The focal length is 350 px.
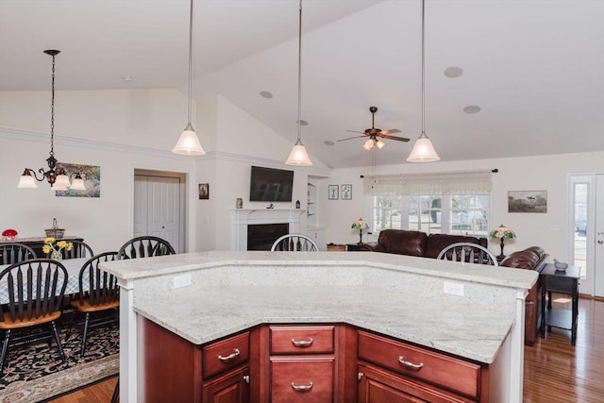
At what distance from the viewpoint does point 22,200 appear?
471 cm

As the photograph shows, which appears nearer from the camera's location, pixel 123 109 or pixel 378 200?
pixel 123 109

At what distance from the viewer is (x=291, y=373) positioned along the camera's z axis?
1649 mm

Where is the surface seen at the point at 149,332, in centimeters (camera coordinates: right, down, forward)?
(-78, 67, 178)

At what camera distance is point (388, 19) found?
3.71 m

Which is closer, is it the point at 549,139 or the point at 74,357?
the point at 74,357

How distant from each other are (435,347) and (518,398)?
2.50ft

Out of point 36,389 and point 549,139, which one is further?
point 549,139

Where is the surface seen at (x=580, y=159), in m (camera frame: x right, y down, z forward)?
(4.49, -0.67, 5.59)

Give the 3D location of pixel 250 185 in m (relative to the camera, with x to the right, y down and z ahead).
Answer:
(-1.01, -0.32, 6.84)

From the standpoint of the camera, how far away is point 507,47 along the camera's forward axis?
147 inches

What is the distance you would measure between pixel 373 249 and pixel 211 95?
4164 mm

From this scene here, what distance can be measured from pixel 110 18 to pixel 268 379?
265cm

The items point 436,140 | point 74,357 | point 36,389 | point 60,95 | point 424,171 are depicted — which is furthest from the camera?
point 424,171

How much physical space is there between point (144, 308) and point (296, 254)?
110 cm

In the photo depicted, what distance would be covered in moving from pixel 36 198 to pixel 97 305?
2.59 metres

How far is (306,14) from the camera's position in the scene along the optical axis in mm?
3461

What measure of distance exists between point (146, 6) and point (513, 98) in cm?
440

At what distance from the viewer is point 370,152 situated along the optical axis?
7285mm

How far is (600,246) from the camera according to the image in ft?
18.2

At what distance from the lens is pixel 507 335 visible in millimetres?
1541

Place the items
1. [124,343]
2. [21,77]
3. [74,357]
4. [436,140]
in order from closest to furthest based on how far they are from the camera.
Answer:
[124,343] < [74,357] < [21,77] < [436,140]

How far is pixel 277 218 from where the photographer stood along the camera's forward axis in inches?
286
